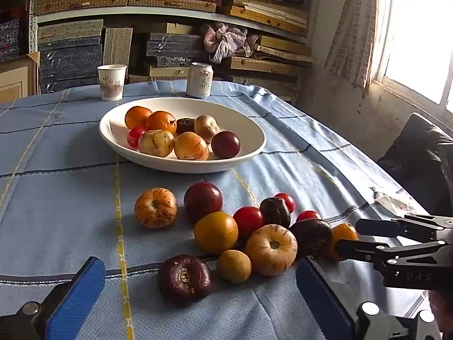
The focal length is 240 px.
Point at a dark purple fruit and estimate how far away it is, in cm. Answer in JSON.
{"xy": [184, 279], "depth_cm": 16.3}
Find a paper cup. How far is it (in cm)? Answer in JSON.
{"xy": [112, 82], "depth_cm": 47.4}
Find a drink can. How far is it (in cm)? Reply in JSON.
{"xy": [199, 80], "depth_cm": 54.8}
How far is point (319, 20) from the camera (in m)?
1.277
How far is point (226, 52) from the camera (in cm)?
123.2
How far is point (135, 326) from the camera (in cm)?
14.4
